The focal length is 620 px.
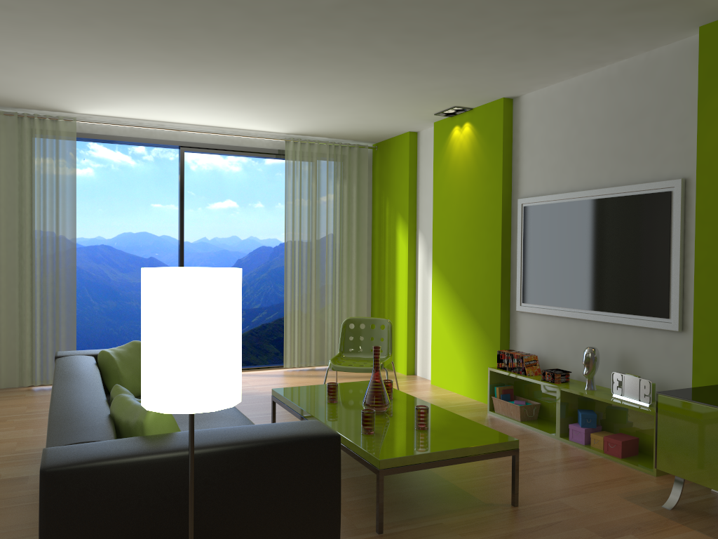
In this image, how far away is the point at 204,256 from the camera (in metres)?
12.8

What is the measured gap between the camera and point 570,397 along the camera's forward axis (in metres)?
4.42

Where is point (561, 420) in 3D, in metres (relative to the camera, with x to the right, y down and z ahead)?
(1.43, 1.07, 4.39)

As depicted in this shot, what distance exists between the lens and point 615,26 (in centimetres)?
362

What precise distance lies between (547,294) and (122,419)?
3.42 meters

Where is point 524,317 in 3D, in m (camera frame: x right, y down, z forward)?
(1.37, 0.40, 5.16)

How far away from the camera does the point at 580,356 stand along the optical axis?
181 inches

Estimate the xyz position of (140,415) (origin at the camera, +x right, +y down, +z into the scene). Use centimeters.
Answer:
(-81, 54, 232)

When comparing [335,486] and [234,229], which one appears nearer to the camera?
[335,486]

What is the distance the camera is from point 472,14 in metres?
3.46

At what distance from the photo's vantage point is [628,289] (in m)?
4.16

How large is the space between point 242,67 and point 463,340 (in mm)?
3066

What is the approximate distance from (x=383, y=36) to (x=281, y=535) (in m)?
2.90

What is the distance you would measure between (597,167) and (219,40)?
8.97 feet

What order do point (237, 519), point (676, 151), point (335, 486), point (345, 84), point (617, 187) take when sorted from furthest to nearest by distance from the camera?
point (345, 84), point (617, 187), point (676, 151), point (335, 486), point (237, 519)

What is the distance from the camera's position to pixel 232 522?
2.14m

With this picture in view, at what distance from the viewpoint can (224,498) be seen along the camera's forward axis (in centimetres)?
213

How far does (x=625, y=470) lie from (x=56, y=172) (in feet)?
17.9

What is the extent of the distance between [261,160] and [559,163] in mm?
9012

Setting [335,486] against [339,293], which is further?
[339,293]

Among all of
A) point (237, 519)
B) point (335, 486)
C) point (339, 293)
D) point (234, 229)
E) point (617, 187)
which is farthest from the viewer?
point (234, 229)

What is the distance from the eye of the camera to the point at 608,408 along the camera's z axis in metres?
4.31

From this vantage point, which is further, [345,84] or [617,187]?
[345,84]
